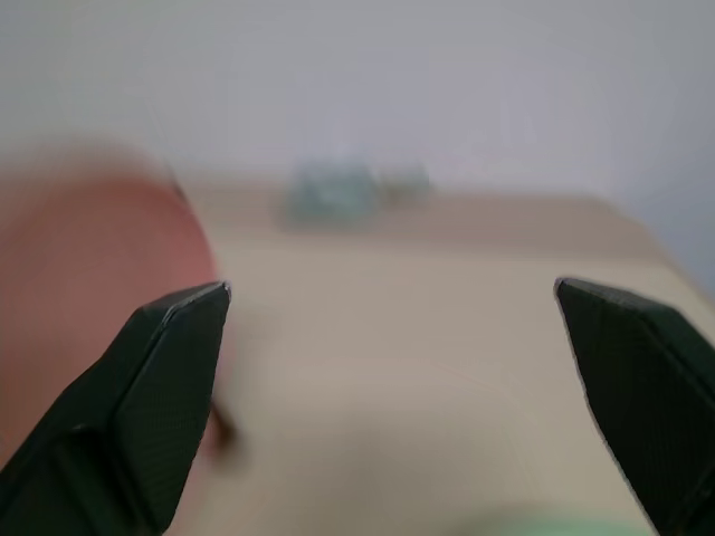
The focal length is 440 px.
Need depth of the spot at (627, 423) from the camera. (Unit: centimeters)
7.5

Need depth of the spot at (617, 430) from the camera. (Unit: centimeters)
7.8

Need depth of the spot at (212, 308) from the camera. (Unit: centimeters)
8.9

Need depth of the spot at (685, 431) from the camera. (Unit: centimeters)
6.2

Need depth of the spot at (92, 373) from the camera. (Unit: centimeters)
6.3

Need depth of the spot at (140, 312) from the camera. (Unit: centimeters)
7.5

